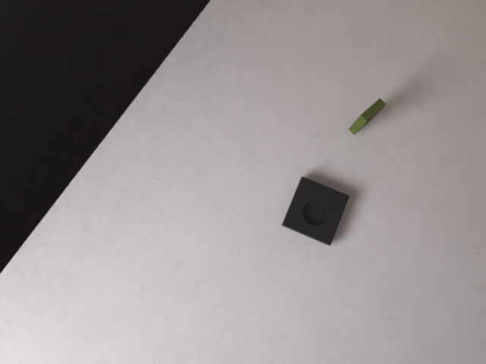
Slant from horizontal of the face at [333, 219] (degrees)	0
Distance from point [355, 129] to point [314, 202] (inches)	4.7
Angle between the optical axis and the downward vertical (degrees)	11
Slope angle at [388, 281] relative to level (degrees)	0
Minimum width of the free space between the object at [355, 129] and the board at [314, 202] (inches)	3.5
